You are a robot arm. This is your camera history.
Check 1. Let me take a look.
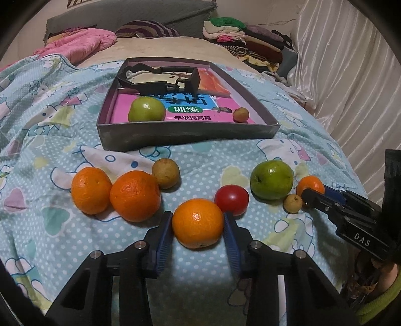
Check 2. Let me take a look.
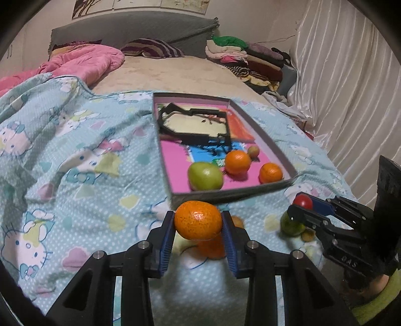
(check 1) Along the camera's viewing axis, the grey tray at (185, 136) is 0.154 metres out.
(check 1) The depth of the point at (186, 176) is 0.144 metres.
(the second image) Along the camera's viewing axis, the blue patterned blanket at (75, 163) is 0.164 metres out.
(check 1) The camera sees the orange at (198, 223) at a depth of 0.098 metres.
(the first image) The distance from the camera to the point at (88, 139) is 0.141 metres.
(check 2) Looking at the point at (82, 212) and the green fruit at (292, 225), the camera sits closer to the point at (82, 212).
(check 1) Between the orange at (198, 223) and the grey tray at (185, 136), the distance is 0.091 metres.
